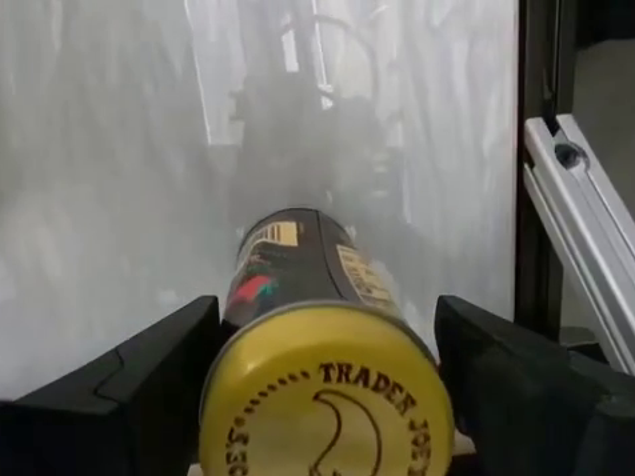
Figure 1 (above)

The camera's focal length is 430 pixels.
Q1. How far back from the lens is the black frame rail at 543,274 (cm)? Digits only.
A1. 20.9

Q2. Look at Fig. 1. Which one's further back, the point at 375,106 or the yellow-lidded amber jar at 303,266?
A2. point at 375,106

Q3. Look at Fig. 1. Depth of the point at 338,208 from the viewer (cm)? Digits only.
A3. 18.9

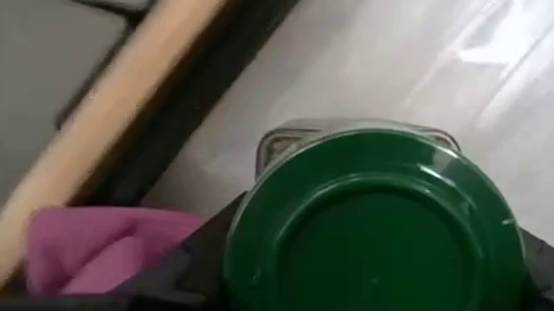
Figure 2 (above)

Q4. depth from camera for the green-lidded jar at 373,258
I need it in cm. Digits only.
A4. 6.5

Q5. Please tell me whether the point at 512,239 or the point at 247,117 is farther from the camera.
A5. point at 247,117

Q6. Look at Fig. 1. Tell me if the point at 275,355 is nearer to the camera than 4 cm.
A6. no

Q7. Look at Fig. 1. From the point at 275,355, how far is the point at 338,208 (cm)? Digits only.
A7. 12.1

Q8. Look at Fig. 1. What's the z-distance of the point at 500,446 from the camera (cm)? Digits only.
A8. 8.1

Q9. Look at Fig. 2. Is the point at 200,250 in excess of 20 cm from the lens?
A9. no

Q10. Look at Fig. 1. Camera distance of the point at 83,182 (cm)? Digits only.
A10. 17.2

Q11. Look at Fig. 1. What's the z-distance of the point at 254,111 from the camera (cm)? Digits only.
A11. 17.3

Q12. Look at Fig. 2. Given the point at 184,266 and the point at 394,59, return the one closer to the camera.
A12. point at 184,266

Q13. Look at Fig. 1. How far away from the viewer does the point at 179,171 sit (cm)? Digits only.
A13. 17.6

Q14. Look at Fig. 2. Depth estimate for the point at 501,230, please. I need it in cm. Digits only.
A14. 6.4

